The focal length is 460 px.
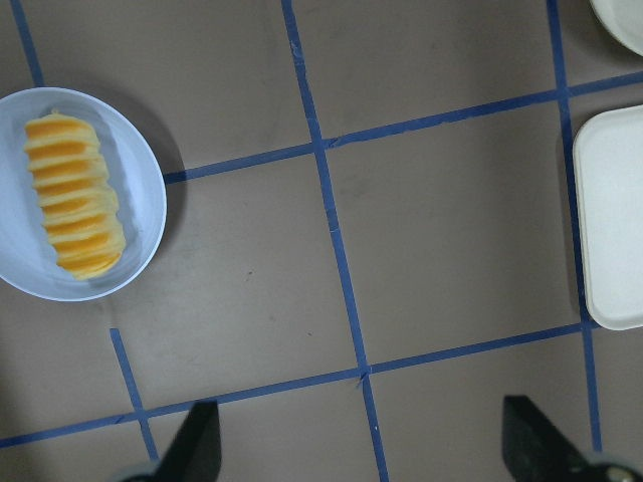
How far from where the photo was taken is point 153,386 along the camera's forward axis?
499 mm

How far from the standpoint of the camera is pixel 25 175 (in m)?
0.45

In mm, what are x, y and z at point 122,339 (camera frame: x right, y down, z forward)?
(-217, 108, 489)

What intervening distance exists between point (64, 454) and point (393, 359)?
0.38m

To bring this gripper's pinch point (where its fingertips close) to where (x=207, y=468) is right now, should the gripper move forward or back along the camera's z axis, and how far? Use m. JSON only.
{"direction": "back", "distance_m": 0.030}

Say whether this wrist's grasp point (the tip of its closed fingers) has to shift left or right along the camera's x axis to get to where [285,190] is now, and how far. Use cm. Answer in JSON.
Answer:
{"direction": "left", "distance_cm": 5.2}

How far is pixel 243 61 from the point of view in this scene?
0.44m

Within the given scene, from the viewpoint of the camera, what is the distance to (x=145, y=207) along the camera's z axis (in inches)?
18.03

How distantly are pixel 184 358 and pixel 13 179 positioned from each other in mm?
246

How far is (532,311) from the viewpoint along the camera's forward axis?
19.25 inches

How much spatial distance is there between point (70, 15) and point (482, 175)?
1.373 feet

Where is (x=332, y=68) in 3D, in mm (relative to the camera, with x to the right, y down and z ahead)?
(4, -160, 439)

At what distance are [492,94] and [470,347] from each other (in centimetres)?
26.0

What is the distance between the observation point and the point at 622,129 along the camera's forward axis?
1.480 ft

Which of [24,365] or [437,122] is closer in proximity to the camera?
[437,122]

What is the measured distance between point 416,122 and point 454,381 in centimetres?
27.8

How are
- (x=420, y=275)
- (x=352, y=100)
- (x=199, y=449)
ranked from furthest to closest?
(x=420, y=275) → (x=352, y=100) → (x=199, y=449)

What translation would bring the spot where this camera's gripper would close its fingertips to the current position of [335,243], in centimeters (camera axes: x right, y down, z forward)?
(-0.3, -5.4, 31.2)

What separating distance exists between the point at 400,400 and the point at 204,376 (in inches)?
8.41

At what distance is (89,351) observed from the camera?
1.612ft

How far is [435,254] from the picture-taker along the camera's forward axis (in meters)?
0.48

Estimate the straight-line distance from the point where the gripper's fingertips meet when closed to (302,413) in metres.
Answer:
0.37

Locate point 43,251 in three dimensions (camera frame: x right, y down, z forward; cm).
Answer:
(-28.6, 1.4, 46.6)

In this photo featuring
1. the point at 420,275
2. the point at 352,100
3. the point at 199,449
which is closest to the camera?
the point at 199,449

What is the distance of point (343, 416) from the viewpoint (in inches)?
20.06

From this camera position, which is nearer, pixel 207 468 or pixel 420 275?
pixel 207 468
